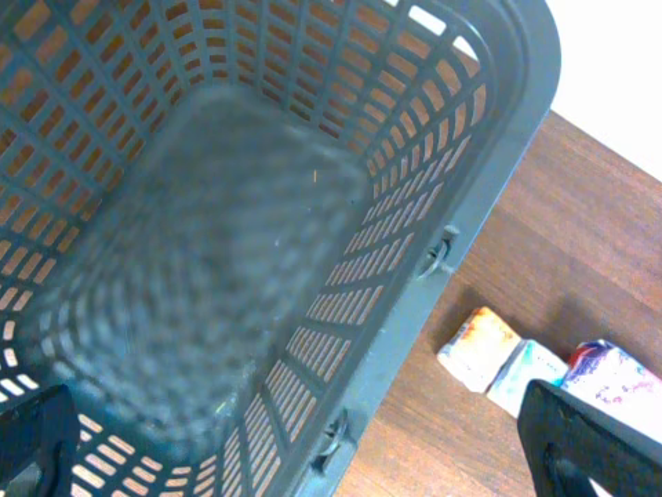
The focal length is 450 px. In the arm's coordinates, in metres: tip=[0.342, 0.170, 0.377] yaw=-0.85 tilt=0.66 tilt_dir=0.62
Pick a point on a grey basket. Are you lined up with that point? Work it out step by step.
Grey basket: pixel (182, 184)
Where the gripper would land, going straight down: (270, 354)
Error right in the image ≈ -0.096 m
Error up in the image ≈ 0.174 m
Image right, in the arm's axes = (cos(yaw), sin(yaw)) = (cos(-0.85), sin(-0.85)) = (0.660, -0.751)
Image up, in the arm's axes = (-sin(yaw), cos(yaw)) = (0.751, 0.660)
Move = error right · image right + error up · image up = -0.096 · (0.660, -0.751) + 0.174 · (0.751, 0.660) = (0.067, 0.187) m
New position = tip + move = (0.342, 0.170) + (0.067, 0.187) = (0.409, 0.357) m
Distance to move = √(0.067² + 0.187²) = 0.199 m
Lined up (within 0.02 m)? 0.199 ≥ 0.02, so no
